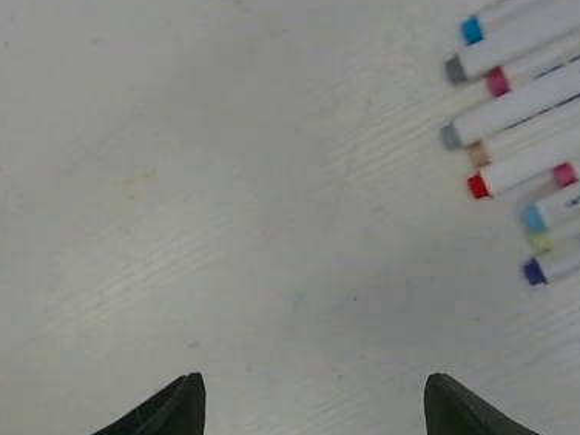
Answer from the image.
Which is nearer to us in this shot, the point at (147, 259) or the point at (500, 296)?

the point at (500, 296)

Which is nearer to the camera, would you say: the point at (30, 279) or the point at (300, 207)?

the point at (300, 207)

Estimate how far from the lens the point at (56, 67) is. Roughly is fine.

32cm

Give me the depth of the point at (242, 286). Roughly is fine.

31cm

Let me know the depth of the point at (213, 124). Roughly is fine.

30cm

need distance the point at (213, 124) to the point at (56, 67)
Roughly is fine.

9cm

